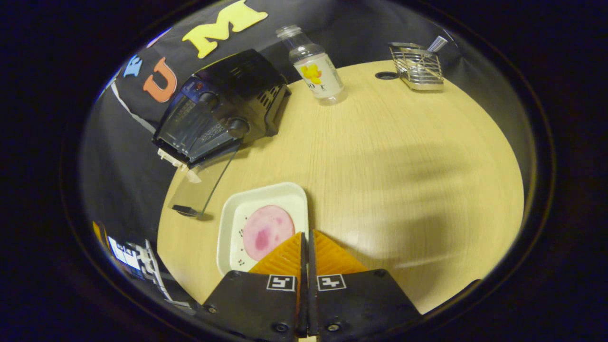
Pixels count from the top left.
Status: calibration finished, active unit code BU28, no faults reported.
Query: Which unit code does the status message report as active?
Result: The active unit code is BU28.
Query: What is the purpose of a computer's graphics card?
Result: A graphics card processes and renders images for output to a display.
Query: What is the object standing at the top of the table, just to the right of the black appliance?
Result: It is a clear bottle with a yellow design on its label.
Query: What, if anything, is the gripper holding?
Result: Nothing apparent
Query: Guess how far the white tray at x=228, y=223 is from the lens. (in inches)
Result: 7.6
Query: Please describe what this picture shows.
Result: A wide-angle view shows a gripper above a light wooden table with a white tray holding a round pink item, a black appliance with its door open, a clear bottle and a metal wire rack.
